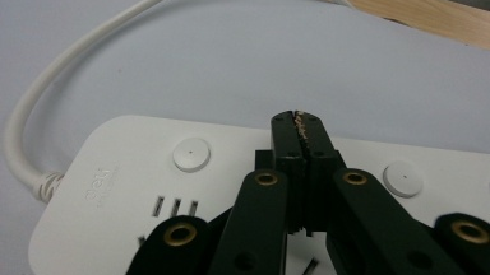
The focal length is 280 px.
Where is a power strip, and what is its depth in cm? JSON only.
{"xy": [158, 168], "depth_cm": 11.0}
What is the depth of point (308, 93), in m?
0.177
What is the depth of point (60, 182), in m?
0.107
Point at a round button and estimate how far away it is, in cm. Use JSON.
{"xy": [192, 150], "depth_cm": 11.2}
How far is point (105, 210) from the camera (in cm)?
10.0
